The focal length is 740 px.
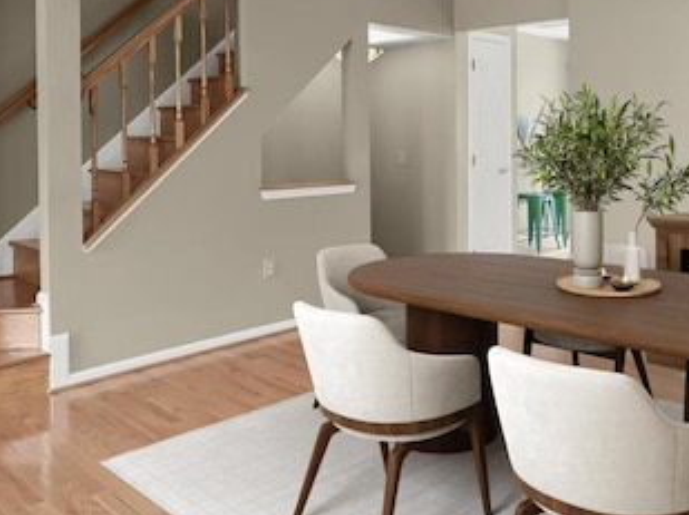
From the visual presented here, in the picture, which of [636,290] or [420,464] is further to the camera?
[420,464]

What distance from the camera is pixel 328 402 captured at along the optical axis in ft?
7.80

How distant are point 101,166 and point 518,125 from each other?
12.9 feet

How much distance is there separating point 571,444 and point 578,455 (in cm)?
3

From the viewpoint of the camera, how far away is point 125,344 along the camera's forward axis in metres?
4.35

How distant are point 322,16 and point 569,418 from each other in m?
4.01

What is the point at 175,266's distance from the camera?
14.9 feet

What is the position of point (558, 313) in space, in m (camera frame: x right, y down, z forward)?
(0.65, 0.17, 2.18)

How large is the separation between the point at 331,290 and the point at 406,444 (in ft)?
3.34

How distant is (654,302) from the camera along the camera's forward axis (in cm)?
228

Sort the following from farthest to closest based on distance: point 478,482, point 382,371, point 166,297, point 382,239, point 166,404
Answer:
1. point 382,239
2. point 166,297
3. point 166,404
4. point 478,482
5. point 382,371

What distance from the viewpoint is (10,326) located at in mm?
4095

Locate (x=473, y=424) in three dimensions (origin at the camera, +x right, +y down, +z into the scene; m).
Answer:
(0.43, 0.53, 2.40)

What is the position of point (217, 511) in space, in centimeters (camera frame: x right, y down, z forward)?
(-41, 85, 270)

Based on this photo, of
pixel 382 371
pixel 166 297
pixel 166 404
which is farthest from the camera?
pixel 166 297

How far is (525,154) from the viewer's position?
8.22 feet

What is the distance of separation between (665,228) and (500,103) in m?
2.91

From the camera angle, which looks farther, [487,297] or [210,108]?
[210,108]

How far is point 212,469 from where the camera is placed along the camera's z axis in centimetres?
304

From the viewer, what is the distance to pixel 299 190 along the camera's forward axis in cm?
509

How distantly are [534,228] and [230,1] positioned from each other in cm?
422

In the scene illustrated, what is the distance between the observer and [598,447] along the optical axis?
160cm

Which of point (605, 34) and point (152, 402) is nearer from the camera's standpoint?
point (152, 402)
